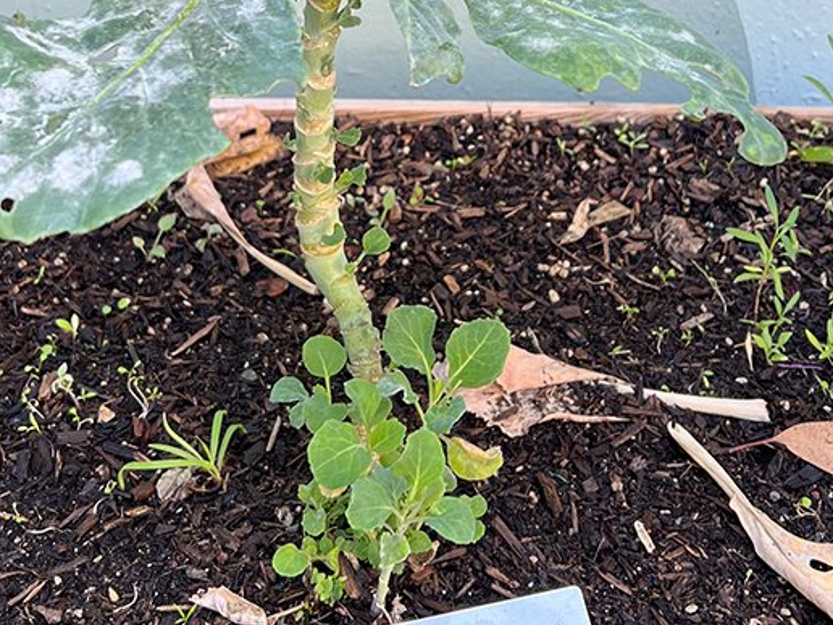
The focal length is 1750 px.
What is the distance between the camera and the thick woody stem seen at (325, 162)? About 66.2 cm
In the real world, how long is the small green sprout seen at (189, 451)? About 5.6 cm
